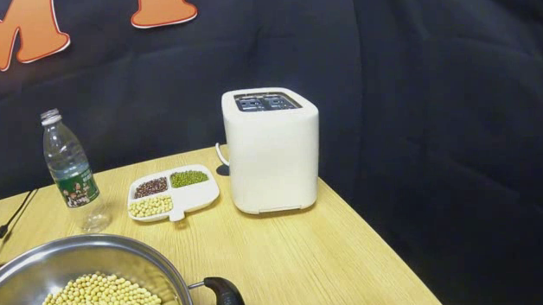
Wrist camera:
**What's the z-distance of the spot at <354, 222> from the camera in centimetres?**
37.0

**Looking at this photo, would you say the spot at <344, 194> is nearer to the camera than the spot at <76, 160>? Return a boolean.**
false

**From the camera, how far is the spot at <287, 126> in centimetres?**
34.5

